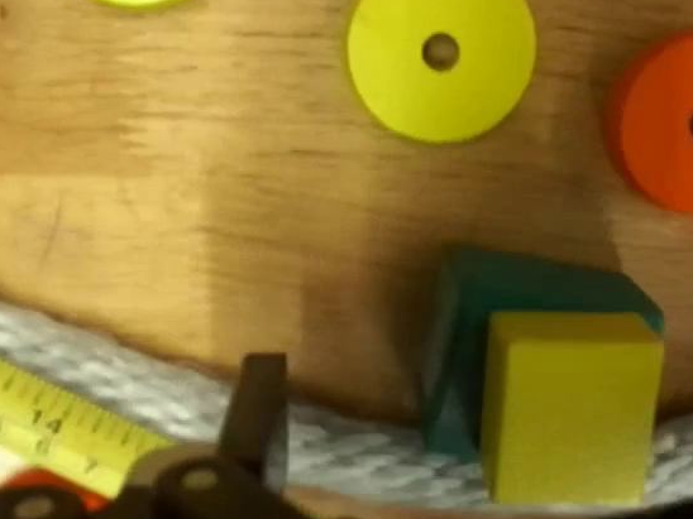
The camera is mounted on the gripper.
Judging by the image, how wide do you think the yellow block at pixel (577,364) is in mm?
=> approximately 31 mm
